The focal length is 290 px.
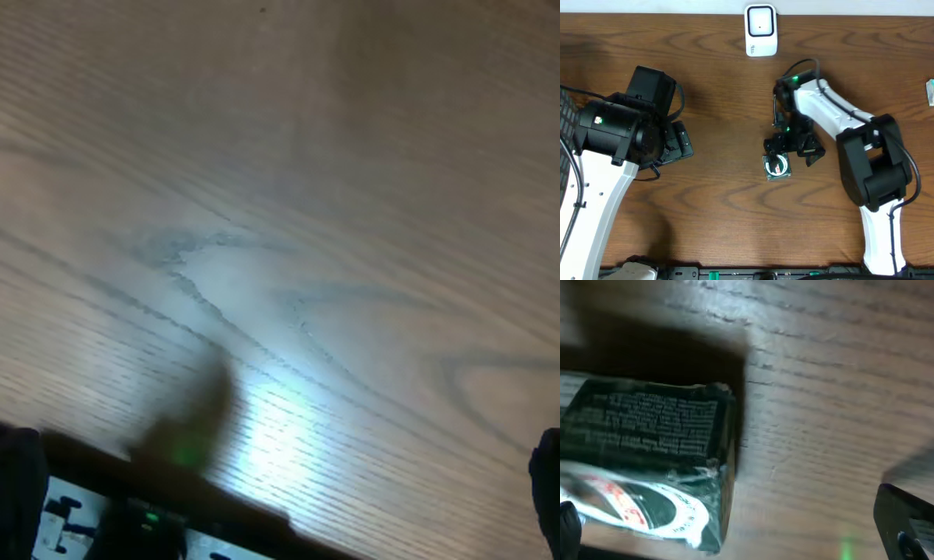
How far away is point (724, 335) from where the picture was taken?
6.0 centimetres

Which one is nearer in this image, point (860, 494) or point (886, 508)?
point (886, 508)

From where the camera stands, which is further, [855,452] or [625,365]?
[855,452]

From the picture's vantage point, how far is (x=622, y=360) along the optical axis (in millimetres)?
69

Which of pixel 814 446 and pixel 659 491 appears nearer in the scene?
pixel 659 491

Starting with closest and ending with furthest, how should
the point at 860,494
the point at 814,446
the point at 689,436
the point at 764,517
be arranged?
the point at 689,436, the point at 814,446, the point at 860,494, the point at 764,517

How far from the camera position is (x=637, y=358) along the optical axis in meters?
0.07

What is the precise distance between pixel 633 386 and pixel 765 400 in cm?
3.4

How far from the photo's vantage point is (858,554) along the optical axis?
179mm

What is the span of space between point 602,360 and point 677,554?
0.761 feet

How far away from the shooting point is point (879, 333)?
57mm

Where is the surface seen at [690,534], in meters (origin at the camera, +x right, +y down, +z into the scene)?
(-0.017, 0.035, 0.088)

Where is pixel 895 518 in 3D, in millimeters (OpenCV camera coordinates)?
(42, 28, 88)

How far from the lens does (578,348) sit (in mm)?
67

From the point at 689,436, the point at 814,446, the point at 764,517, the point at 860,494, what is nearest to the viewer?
the point at 689,436

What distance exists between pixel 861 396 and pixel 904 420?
0.01m

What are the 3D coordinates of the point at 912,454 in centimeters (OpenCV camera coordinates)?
(4.8, 1.0, 8.9)

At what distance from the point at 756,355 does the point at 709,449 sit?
2.3 cm

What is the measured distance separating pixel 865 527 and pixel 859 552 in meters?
0.04

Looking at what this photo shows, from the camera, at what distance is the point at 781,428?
0.281 feet

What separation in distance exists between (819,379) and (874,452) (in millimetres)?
36

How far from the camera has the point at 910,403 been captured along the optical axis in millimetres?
73

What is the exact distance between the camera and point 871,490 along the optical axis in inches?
4.35
